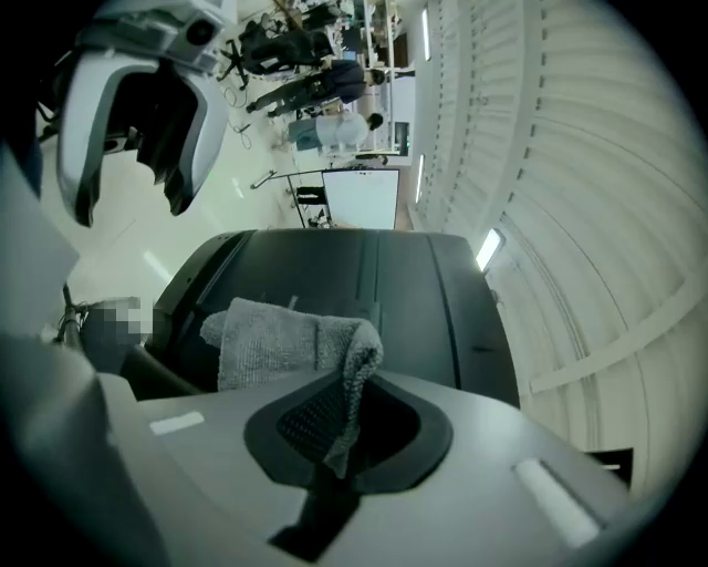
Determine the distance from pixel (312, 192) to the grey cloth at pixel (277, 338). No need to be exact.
254 cm.
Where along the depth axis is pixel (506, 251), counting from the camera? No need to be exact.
145 cm.
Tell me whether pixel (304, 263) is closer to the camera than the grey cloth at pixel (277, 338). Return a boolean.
False
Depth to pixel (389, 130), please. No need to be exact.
315 cm.
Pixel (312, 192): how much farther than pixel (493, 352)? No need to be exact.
199 cm.
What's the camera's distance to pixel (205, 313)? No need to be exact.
24 cm.
